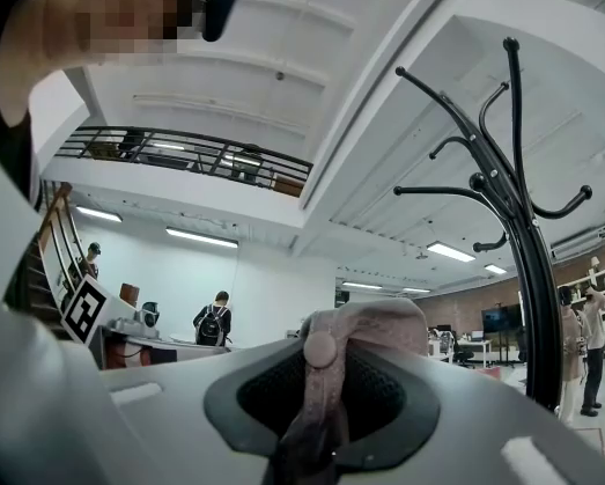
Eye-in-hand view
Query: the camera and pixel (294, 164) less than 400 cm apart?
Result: yes
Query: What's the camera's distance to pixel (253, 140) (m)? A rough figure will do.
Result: 4.15 m
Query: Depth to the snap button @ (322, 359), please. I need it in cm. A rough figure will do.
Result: 9 cm
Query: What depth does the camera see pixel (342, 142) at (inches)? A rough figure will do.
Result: 53 in
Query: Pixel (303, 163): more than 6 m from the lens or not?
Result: no
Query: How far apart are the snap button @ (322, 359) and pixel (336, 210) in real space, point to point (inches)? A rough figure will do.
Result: 70 in
